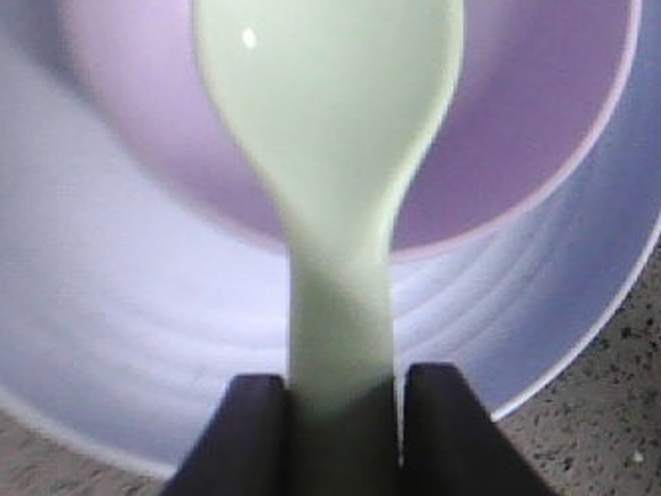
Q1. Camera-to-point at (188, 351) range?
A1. 26 centimeters

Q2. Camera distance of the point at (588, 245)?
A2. 27 centimeters

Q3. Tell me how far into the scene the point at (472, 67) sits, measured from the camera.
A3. 27 centimeters

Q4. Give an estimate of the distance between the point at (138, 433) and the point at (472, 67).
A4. 13 centimeters

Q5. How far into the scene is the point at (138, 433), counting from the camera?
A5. 24 centimeters

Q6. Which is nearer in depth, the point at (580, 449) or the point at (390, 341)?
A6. the point at (390, 341)

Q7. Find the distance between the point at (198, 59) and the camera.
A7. 14 centimeters

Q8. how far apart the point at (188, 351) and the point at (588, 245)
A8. 11 centimeters

